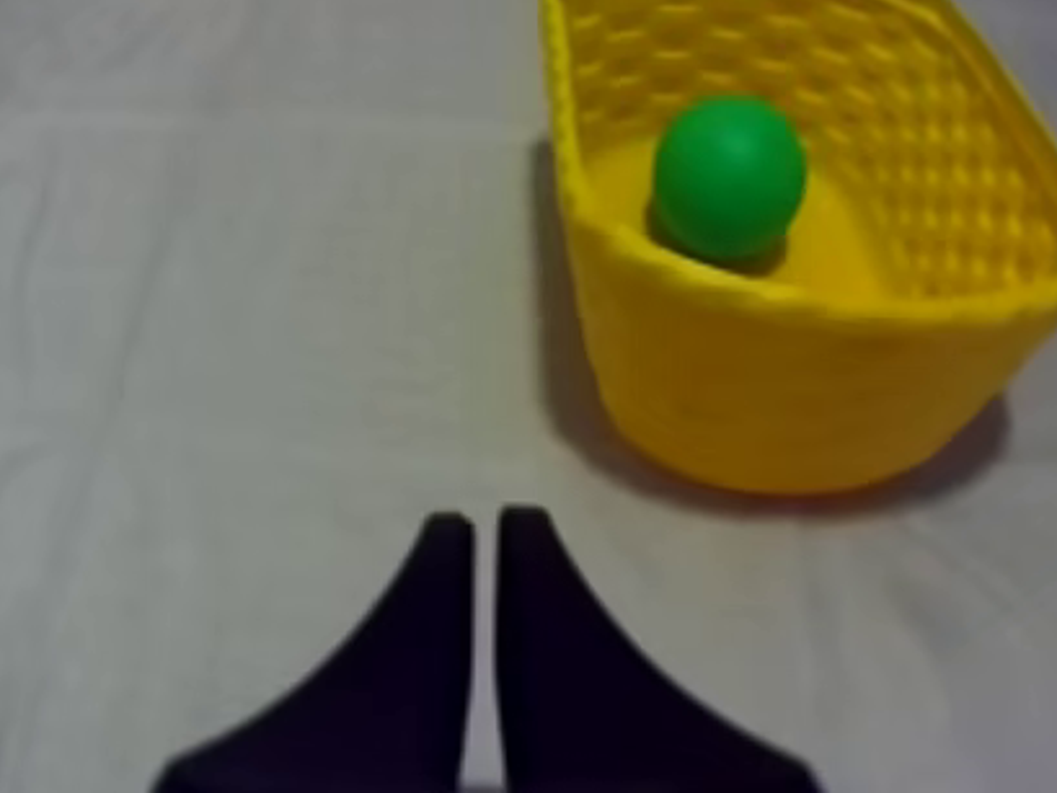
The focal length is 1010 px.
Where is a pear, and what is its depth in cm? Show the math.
Position in the image: (727, 174)
Edge pixels: (655, 154), (800, 202)
Size in pixels = sqrt((800 - 655)^2 + (202 - 154)^2) = 153 px
Physical size: about 5.8 cm
Depth = focal length * physical size / size in pixels = 1010 * 5.8 / 153 = 38.3 cm
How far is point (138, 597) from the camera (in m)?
0.271
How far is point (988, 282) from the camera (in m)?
0.339
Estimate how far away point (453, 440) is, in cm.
32.5
